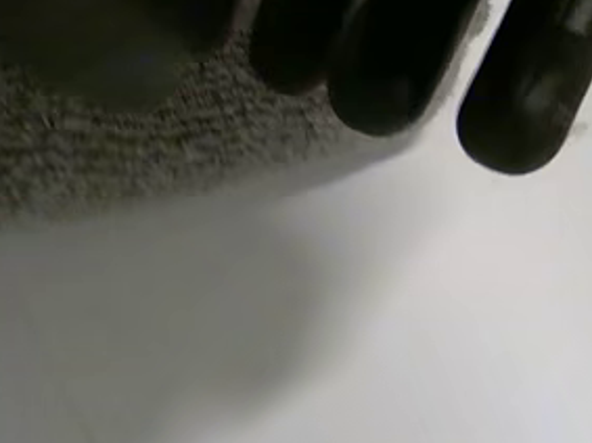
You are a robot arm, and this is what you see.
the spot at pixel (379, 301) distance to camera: 20.7 centimetres
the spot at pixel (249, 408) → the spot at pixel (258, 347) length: 1.4 centimetres
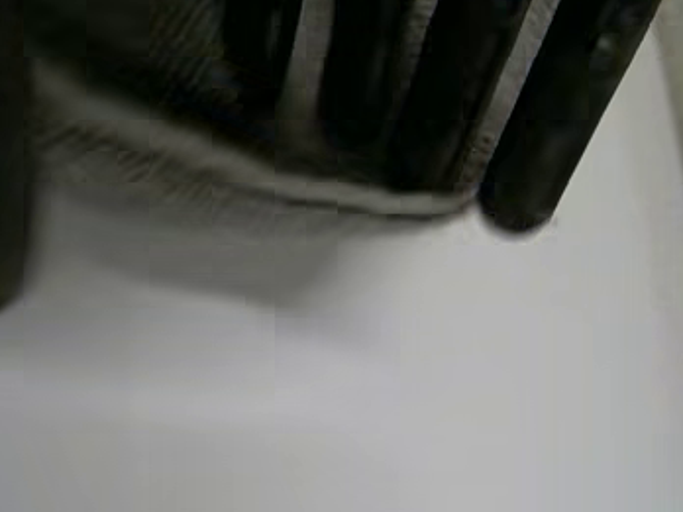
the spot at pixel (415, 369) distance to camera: 23.4 centimetres
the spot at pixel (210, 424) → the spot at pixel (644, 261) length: 37.4 centimetres
